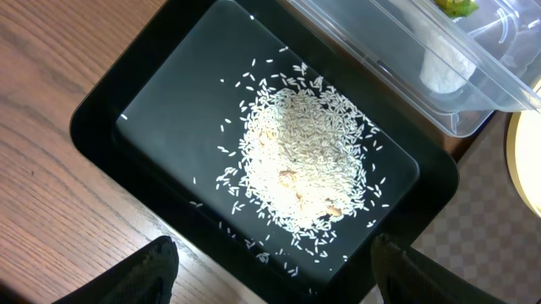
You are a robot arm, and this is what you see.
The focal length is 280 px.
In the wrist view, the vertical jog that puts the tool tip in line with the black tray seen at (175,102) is 0.4 cm up.
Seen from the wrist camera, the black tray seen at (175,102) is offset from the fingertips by 8.7 cm left.
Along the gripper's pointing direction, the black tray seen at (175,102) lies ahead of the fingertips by 16.9 cm.
